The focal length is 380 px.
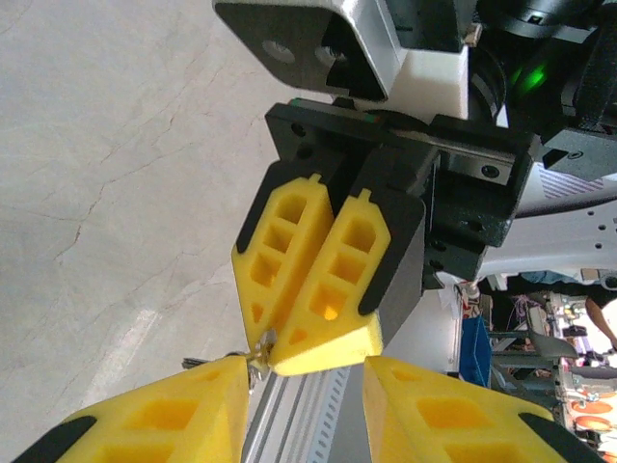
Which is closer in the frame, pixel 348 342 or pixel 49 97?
pixel 348 342

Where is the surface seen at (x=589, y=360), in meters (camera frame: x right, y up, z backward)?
(2.352, -1.046, -3.074)

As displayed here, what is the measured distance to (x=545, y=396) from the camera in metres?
2.99

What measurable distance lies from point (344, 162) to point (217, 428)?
0.10 m

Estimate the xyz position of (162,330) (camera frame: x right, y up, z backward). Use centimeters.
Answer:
(-11.5, -8.0, -30.9)

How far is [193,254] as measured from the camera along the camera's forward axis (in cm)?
34.7

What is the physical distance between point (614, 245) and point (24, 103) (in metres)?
0.50

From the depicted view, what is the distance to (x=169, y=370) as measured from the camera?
0.31 m

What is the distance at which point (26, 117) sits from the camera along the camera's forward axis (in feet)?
0.83

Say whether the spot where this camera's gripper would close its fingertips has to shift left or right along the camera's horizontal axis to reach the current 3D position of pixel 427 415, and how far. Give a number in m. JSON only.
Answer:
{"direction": "right", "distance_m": 0.022}

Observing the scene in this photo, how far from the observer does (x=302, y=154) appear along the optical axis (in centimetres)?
14.5

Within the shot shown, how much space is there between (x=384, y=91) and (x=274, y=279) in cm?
7.3

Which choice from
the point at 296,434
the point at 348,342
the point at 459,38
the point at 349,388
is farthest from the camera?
the point at 349,388

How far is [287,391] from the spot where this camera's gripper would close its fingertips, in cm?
35.3

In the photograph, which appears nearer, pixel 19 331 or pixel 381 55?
pixel 381 55

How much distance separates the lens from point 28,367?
232 mm

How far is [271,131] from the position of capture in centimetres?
15.7

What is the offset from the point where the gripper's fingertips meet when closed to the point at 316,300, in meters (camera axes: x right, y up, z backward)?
(0.004, 0.014, -0.029)

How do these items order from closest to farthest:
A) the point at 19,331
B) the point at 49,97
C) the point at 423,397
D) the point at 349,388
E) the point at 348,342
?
the point at 423,397, the point at 348,342, the point at 19,331, the point at 49,97, the point at 349,388

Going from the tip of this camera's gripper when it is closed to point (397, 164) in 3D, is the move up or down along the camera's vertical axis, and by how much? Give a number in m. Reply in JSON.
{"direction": "up", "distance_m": 0.057}

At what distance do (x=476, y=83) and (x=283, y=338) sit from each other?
0.420 ft

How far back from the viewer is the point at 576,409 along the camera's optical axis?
2898mm

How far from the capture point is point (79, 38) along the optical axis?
293 mm

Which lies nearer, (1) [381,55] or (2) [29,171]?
(1) [381,55]

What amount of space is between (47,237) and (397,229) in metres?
0.24

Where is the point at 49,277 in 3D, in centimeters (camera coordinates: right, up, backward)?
(-16.9, -3.0, -25.0)

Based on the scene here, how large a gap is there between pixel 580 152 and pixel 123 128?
31.4cm
